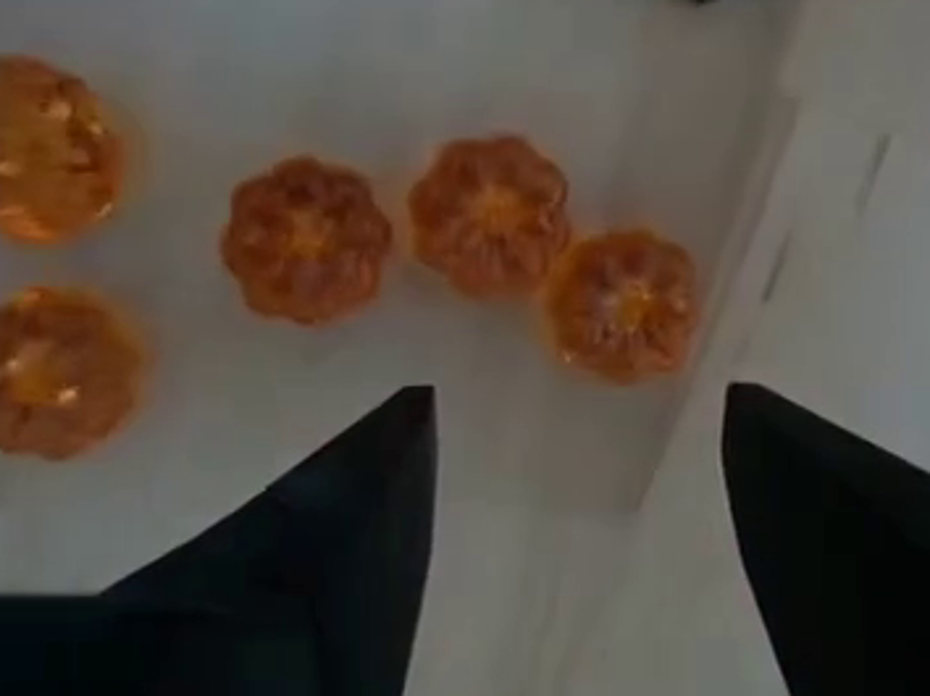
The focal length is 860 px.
1. What's the camera's distance to the small translucent orange pumpkin trinket @ <308, 235>, in millimeters? Format: JSON
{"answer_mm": 117}
2. What is the two-direction offset between the gripper axis and the small translucent orange pumpkin trinket @ <308, 235>, in millimeters? Format: JSON Use signs: + is left and down.
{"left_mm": 35, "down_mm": -20}
